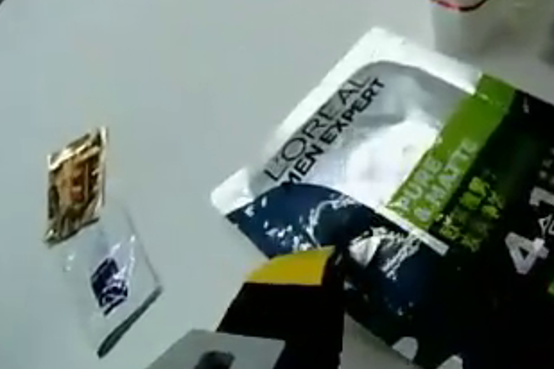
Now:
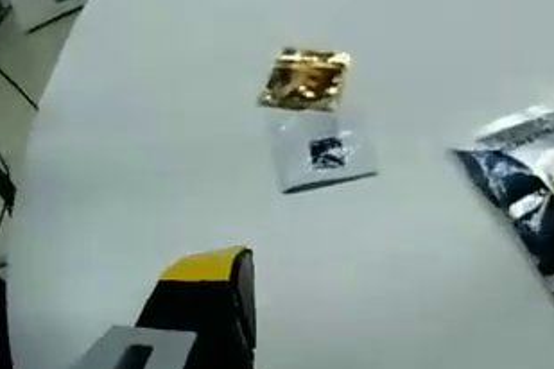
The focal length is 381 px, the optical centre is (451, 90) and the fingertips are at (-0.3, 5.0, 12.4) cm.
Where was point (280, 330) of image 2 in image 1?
out of view
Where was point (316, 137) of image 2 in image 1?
[93, 267]
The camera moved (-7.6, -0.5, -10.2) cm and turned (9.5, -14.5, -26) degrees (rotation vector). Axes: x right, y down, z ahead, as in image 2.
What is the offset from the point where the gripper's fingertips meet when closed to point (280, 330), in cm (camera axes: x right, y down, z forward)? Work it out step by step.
Same point in image 1: out of view, so can't triangulate
Estimated depth: about 15.0 cm
Right of the camera: about -8.7 cm
Down from the camera: about 12.2 cm
From the fingertips = (right, down, depth) - fingertips = (-8.7, 12.2, 15.0) - (-0.3, 5.0, 12.4) = (-8.4, 7.2, 2.6) cm
Would the fingertips close on that exact spot? no
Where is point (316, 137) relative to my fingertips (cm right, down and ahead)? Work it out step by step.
Same point in image 1: (93, 267)
Lens distortion: too large to triangulate
Estimated depth: about 24.3 cm
Right of the camera: about -9.1 cm
Down from the camera: about 3.2 cm
From the fingertips = (right, down, depth) - fingertips = (-9.1, 3.2, 24.3) - (-0.3, 5.0, 12.4) = (-8.8, -1.8, 11.9) cm
Would the fingertips close on that exact spot? no
